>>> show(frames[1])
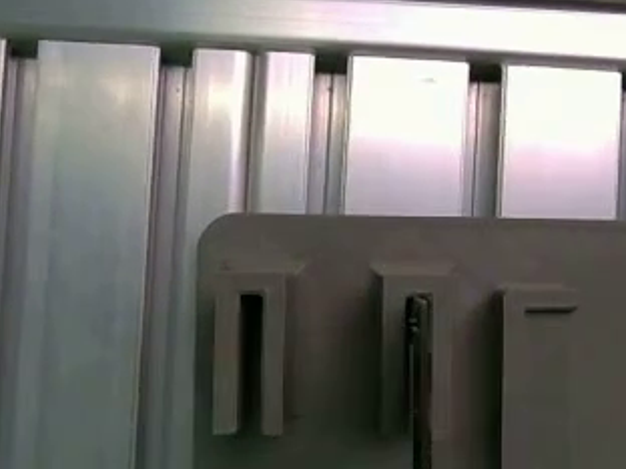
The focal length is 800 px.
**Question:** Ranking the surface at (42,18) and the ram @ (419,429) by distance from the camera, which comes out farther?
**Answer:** the surface at (42,18)

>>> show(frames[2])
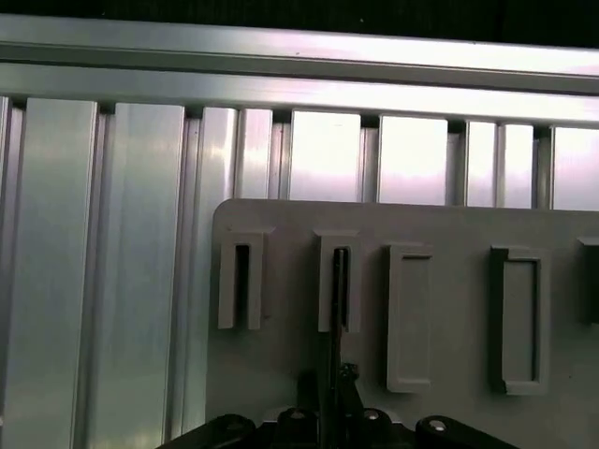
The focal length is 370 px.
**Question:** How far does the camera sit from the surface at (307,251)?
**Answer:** 6.2 inches

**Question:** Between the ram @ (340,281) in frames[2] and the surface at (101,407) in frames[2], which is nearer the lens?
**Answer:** the ram @ (340,281) in frames[2]

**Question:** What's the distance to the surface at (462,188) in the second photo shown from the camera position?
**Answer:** 6.6 inches

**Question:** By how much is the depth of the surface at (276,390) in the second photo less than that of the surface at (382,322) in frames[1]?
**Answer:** 1.0 inches

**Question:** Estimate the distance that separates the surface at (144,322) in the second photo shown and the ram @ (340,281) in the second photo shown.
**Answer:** 3.5 inches

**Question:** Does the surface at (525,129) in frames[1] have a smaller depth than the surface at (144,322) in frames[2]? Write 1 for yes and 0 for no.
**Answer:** 0

